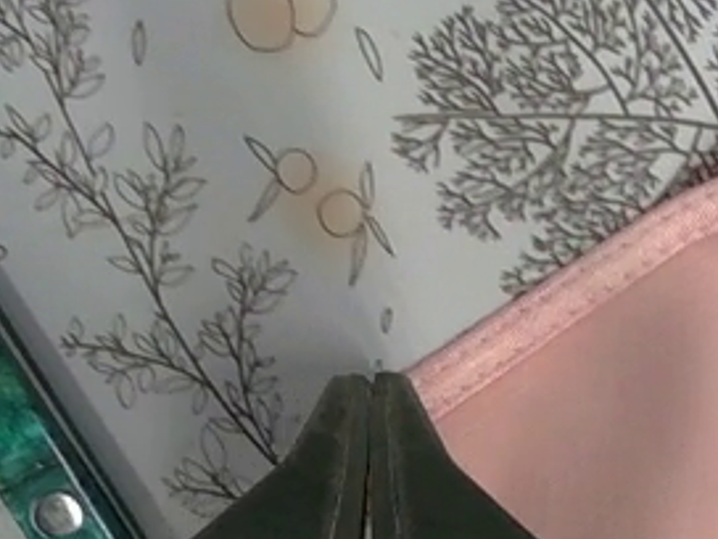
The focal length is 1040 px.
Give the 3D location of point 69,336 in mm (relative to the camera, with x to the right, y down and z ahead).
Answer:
(-42, 10, 153)

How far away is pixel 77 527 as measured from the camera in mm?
148

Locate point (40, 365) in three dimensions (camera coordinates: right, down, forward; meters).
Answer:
(-0.047, 0.014, 0.154)

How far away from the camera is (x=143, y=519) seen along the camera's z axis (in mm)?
158

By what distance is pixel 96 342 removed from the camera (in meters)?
0.153

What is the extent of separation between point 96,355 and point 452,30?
70 millimetres

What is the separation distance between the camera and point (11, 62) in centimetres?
14.6

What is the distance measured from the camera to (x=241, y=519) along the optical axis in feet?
0.301

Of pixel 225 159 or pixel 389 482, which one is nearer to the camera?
pixel 389 482

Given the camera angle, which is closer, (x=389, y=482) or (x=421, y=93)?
(x=389, y=482)

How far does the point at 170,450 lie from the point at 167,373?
0.012 metres

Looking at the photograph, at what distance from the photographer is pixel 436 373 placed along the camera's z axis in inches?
6.09

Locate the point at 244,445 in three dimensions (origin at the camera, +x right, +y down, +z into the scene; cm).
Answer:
(-1.7, 2.6, 15.6)

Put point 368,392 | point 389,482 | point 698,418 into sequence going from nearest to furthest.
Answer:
point 389,482
point 368,392
point 698,418

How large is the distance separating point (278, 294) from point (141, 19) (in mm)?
43

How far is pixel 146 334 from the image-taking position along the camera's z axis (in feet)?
0.503

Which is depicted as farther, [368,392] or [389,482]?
[368,392]

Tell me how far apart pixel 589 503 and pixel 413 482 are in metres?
0.066

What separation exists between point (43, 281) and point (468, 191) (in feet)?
0.207

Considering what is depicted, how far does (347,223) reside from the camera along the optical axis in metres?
0.151

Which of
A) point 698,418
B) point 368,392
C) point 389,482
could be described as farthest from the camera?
point 698,418

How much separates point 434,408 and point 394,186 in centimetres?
3.4

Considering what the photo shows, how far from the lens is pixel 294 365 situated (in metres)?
0.155
